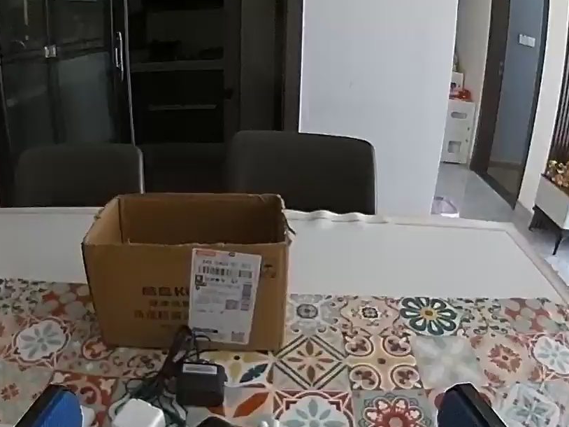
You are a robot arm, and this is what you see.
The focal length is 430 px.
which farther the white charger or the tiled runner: tiled runner
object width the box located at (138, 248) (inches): 9.2
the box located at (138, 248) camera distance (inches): 18.5
